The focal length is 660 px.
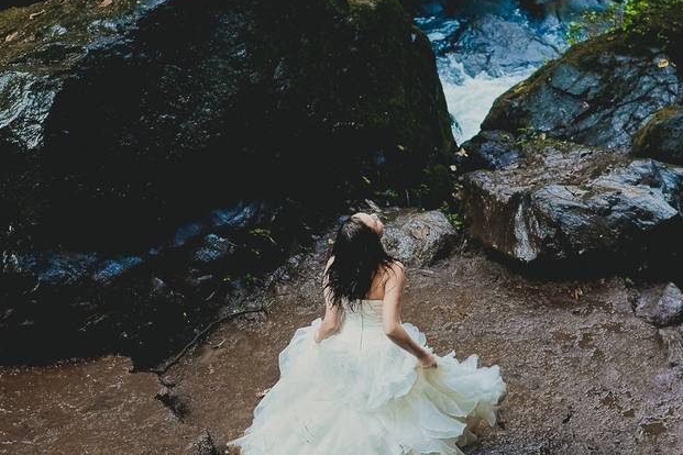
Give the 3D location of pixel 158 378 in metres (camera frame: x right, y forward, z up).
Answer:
(-1.45, 5.34, -1.21)

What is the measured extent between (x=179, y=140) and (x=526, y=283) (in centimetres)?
361

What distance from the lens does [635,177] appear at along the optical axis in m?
6.51

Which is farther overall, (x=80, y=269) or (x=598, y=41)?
(x=598, y=41)

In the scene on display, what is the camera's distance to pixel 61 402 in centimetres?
490

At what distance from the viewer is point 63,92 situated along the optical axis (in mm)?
5571

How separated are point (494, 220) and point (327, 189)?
1.97m

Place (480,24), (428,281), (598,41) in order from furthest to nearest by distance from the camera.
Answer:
(480,24)
(598,41)
(428,281)

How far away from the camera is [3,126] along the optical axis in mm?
5441

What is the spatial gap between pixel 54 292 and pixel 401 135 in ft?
14.6

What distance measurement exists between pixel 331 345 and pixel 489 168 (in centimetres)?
522

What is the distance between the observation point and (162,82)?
614 cm

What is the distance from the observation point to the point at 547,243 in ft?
20.6

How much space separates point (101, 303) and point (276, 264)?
190 cm

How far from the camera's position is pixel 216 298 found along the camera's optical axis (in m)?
6.49

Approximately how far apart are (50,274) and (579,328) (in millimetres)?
4478

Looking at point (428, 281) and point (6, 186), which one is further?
point (428, 281)

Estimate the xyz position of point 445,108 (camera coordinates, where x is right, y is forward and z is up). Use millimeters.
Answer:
(1497, 9433, 1702)

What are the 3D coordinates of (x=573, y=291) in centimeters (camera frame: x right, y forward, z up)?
(220, 619, -61)

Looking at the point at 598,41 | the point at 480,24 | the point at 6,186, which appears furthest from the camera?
the point at 480,24

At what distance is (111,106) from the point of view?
5.88 m

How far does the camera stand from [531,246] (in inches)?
250

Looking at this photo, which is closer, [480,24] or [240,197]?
[240,197]
